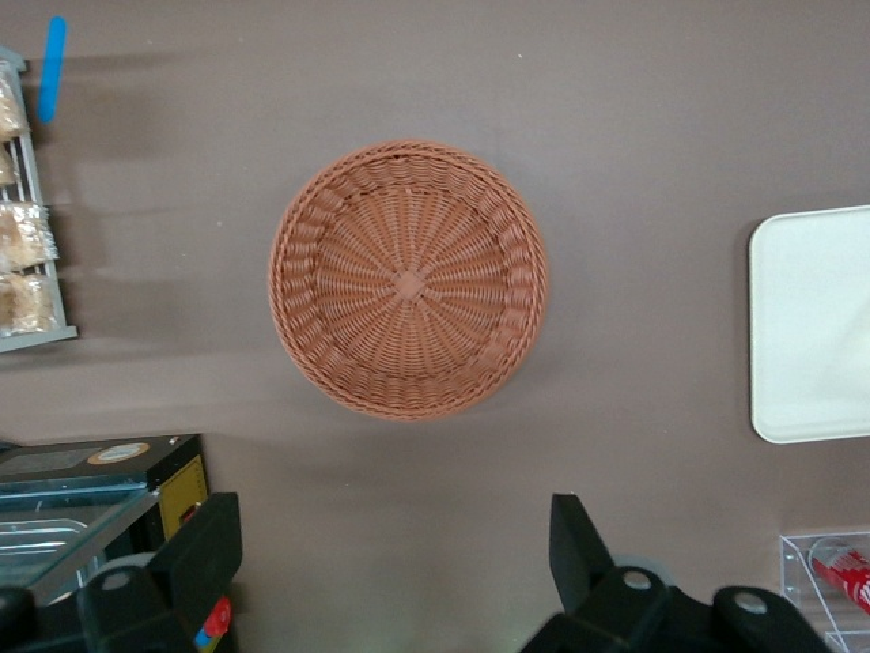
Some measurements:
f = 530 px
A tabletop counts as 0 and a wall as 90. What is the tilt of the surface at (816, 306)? approximately 0 degrees
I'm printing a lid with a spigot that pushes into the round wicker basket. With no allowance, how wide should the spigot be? approximately 276 millimeters
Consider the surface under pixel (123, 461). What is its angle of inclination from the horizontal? approximately 89 degrees
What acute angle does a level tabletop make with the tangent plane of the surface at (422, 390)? approximately 54 degrees
